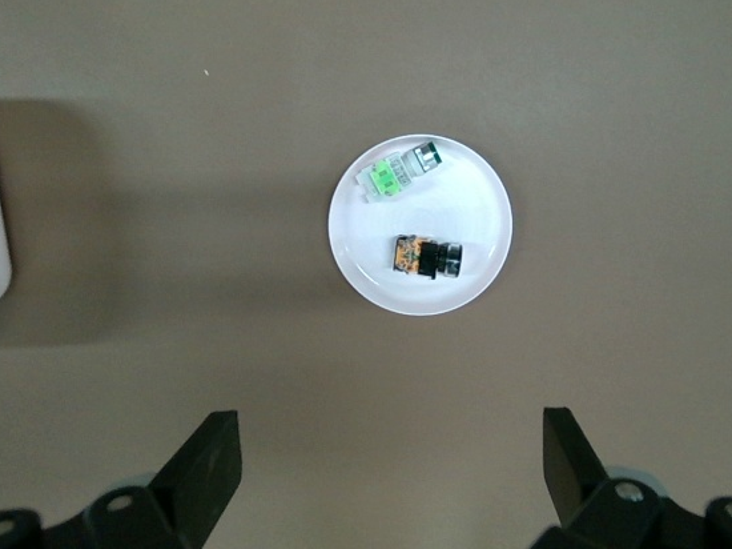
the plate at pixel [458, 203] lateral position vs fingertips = 48mm right
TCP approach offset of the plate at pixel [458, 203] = 371mm
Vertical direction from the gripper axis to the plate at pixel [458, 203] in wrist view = up
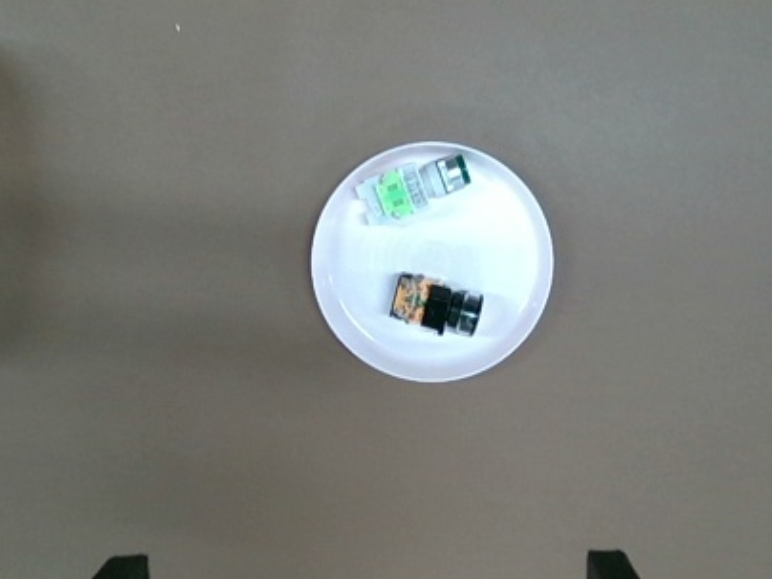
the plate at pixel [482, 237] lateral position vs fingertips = 65mm right
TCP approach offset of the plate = 418mm
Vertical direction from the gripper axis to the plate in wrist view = up
